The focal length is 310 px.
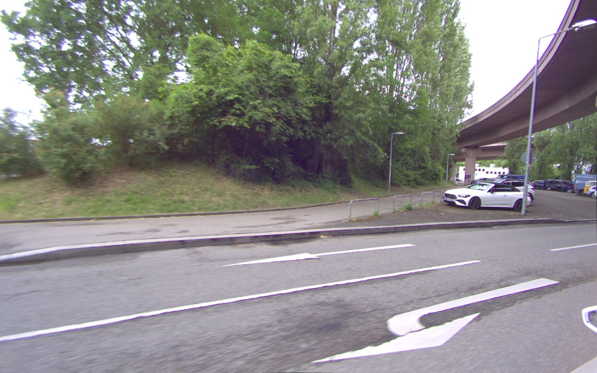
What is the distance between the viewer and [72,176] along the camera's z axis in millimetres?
9969

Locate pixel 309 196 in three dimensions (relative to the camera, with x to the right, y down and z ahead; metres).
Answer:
(0.41, 0.34, 14.35)

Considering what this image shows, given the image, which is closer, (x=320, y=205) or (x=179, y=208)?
(x=179, y=208)

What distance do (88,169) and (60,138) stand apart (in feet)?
5.10

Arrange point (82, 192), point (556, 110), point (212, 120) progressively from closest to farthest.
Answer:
point (82, 192) → point (212, 120) → point (556, 110)

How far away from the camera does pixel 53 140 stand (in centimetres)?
917

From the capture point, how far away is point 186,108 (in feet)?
37.4

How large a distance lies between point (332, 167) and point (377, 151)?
305 centimetres

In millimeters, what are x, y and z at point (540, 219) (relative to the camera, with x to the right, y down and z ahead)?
(10987, 1343, 14041)

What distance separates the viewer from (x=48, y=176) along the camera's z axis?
9.83 metres

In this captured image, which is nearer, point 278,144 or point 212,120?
point 212,120

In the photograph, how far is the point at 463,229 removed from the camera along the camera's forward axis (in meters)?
10.1

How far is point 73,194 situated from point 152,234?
4.41m

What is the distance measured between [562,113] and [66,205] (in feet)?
160

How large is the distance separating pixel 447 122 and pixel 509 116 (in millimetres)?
21418

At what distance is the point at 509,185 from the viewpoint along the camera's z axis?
19464 millimetres

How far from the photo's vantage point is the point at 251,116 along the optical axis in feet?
39.0

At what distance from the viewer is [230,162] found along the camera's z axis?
1297 centimetres

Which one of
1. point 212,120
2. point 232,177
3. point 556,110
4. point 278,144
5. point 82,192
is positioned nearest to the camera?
point 82,192

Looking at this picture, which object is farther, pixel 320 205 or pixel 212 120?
pixel 320 205

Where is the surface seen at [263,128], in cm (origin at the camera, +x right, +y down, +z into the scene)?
(-149, -233, 1227)

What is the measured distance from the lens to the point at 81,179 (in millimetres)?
9888

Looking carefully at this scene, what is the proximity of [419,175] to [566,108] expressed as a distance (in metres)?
18.1
